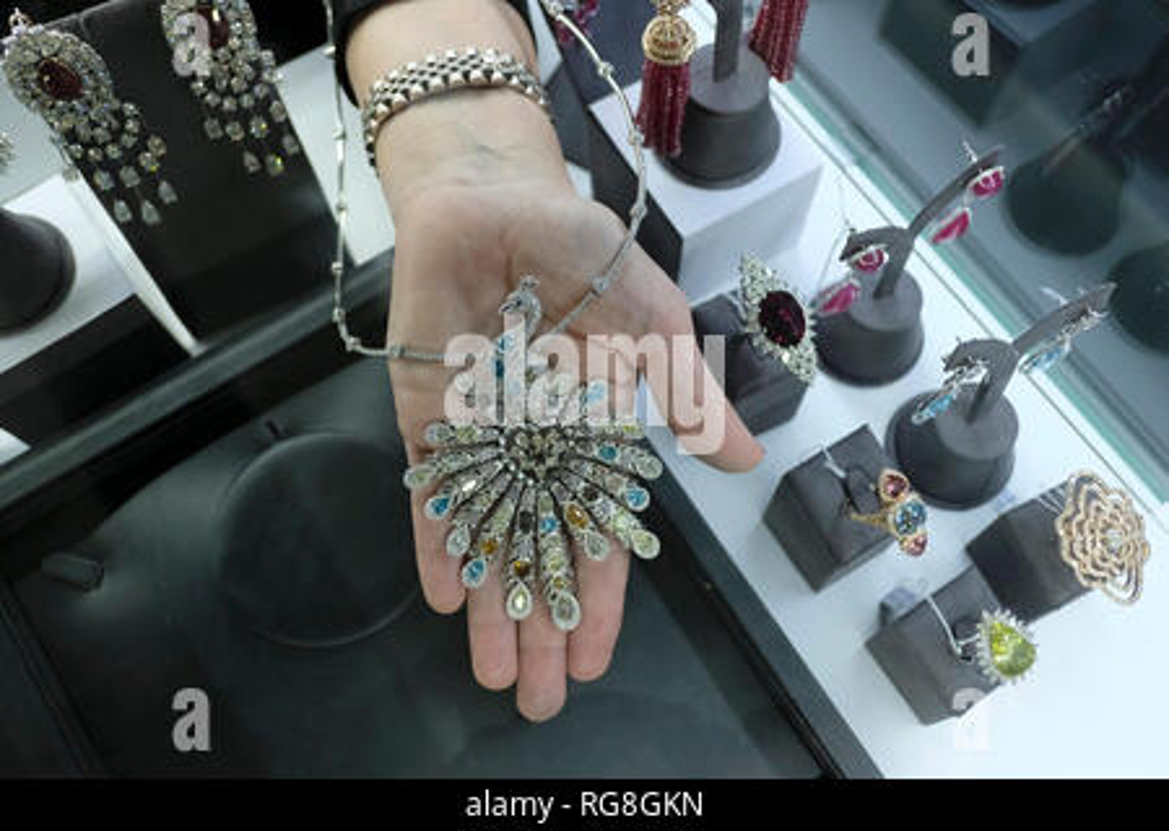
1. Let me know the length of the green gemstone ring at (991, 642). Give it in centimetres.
4.0
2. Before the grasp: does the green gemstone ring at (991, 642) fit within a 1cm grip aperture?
No.
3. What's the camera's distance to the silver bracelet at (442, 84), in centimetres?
50.0
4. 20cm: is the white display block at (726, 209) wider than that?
No.
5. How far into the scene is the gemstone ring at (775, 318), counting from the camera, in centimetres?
47.0
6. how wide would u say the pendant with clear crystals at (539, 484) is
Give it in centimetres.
8.6
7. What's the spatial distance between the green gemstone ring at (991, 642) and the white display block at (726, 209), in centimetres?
17.2
